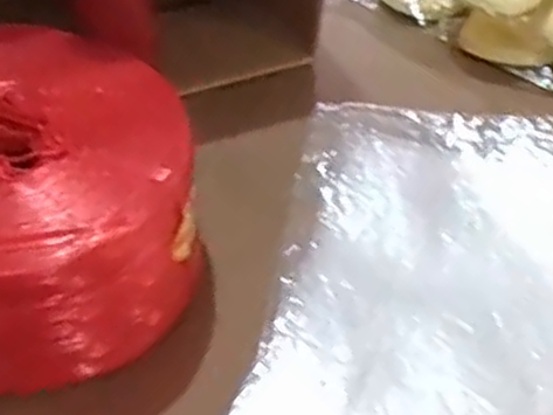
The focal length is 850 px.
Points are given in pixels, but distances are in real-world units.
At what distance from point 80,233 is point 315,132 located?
22.6 centimetres

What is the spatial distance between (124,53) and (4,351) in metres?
0.268

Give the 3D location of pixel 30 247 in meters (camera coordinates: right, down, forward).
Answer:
(-0.146, 0.024, 0.497)

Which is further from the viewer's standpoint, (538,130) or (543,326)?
(538,130)

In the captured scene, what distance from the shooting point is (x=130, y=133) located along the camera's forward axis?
1.878 ft

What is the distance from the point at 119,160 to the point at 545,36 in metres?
0.474

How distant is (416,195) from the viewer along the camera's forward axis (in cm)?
61.4

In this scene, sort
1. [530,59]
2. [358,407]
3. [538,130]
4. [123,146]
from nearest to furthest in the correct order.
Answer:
1. [358,407]
2. [123,146]
3. [538,130]
4. [530,59]

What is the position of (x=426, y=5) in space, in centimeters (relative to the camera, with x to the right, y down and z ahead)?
(15.4, -20.9, 88.8)

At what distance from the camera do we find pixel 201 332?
0.596 m

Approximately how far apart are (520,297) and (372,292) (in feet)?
0.314

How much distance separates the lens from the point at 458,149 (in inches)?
25.20

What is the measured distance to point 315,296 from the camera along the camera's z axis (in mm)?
551

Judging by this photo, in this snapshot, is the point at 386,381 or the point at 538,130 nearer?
the point at 386,381

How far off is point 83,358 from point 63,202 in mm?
111

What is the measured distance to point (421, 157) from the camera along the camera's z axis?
637 millimetres

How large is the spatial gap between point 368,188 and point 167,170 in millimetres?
151

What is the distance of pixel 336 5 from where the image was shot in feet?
3.044

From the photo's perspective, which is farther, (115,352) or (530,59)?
(530,59)

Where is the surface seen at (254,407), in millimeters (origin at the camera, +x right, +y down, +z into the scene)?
(-13, 118, 502)

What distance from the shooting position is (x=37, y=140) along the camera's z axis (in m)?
0.596

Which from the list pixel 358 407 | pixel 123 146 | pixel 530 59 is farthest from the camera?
pixel 530 59

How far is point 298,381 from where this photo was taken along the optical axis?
0.511 metres
